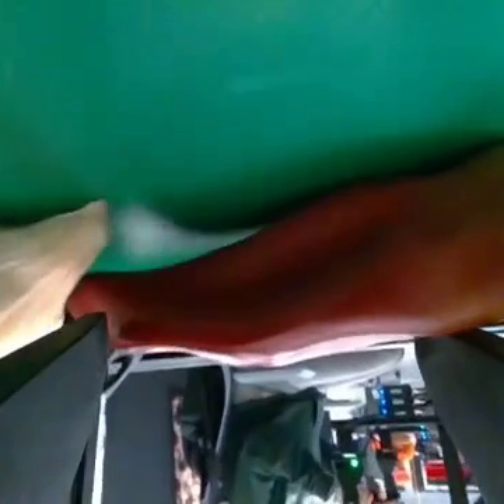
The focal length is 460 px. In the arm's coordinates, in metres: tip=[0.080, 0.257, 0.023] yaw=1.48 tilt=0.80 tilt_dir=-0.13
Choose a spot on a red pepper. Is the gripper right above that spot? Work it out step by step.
Red pepper: pixel (447, 252)
Spot straight below the gripper: (270, 330)
Gap right in the picture ≈ 0.033 m
Gap up in the picture ≈ 0.025 m
Picture right, in the arm's axes = (cos(yaw), sin(yaw)) = (cos(1.48), sin(1.48)) = (0.091, 0.996)
Picture up, in the arm's axes = (-sin(yaw), cos(yaw)) = (-0.996, 0.091)
Move = gap right × picture right + gap up × picture up = 0.033 × (0.091, 0.996) + 0.025 × (-0.996, 0.091) = (-0.022, 0.035) m
Target = tip + move = (0.080, 0.257) + (-0.022, 0.035) = (0.058, 0.292) m
Distance to move = √((-0.022)² + 0.035²) = 0.041 m
Lined up (within 0.02 m)? 0.041 ≥ 0.02, so no
